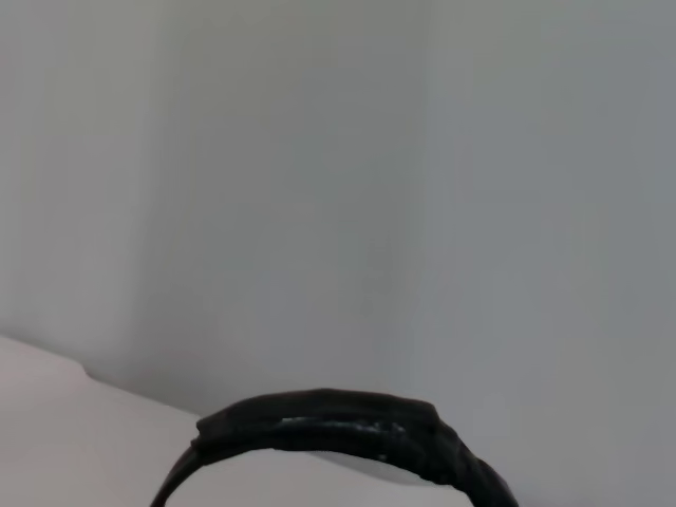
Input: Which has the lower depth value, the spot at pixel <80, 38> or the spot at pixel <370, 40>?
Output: spot at pixel <370, 40>
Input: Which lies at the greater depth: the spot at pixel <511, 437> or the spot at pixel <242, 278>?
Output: spot at pixel <242, 278>
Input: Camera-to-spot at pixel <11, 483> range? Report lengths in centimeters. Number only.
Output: 41.6
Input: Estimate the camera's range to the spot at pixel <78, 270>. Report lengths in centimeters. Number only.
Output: 65.9
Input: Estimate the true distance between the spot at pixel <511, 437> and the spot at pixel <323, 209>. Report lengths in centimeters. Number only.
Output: 22.7
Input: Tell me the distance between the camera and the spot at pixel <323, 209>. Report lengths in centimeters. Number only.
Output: 52.4
